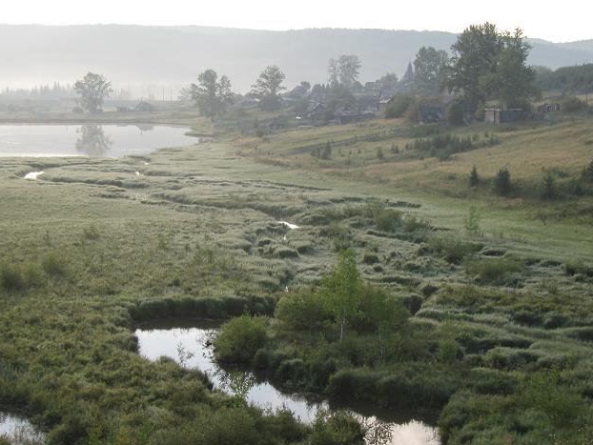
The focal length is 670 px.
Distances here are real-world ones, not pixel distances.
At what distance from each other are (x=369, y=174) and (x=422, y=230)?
81.6 ft

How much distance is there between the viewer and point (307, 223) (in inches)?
1862

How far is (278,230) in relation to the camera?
4533 centimetres

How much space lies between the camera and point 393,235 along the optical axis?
139ft

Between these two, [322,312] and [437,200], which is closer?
[322,312]

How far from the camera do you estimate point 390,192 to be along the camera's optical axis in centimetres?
5884

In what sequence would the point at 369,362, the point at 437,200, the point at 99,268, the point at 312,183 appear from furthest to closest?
the point at 312,183, the point at 437,200, the point at 99,268, the point at 369,362

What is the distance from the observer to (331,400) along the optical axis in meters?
21.4

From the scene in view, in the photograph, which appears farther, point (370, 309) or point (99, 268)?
point (99, 268)

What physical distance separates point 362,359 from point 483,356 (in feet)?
13.6

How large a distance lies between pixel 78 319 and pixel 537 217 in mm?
32195

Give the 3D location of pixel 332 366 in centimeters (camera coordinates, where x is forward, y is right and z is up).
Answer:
(2248, 120, -484)

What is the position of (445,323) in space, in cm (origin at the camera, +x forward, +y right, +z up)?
(2510, 555, -377)

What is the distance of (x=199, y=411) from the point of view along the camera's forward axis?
1875cm

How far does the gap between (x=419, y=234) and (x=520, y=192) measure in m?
14.9

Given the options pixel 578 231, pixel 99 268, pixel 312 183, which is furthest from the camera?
pixel 312 183

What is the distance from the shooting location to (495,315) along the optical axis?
26.8 meters

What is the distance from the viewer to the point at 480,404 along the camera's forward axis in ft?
64.3

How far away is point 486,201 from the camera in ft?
173

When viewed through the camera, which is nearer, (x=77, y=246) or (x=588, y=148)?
(x=77, y=246)

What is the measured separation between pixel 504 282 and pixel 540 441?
15395 millimetres

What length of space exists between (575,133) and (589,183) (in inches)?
995

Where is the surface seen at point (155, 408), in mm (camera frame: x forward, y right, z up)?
(18842, -3997, -5281)
